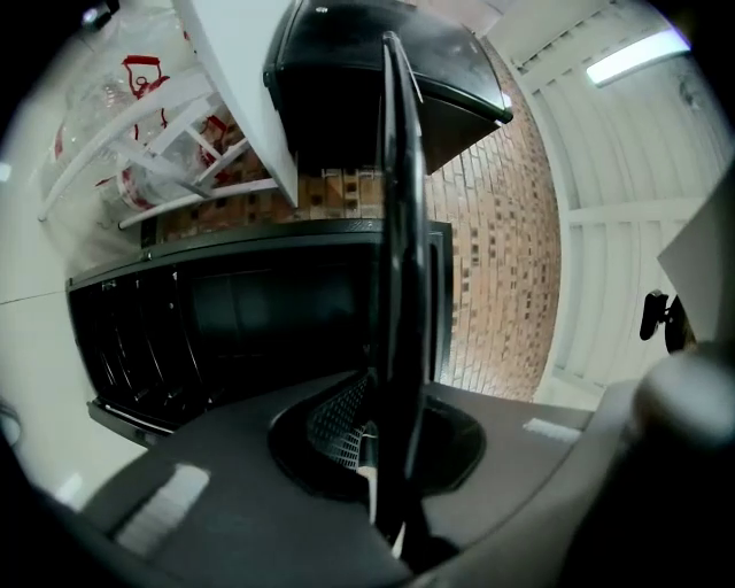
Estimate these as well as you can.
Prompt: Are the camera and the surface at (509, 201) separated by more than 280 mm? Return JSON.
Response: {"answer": true}

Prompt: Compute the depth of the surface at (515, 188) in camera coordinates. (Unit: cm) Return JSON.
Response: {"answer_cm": 69.6}

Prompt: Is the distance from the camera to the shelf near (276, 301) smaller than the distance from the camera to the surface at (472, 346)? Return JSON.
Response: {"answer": true}

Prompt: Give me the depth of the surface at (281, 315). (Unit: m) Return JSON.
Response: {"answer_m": 0.486}

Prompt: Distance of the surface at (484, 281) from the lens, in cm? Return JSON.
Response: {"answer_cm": 71.3}

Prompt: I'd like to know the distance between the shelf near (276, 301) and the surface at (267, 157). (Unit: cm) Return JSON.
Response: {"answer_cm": 37.8}

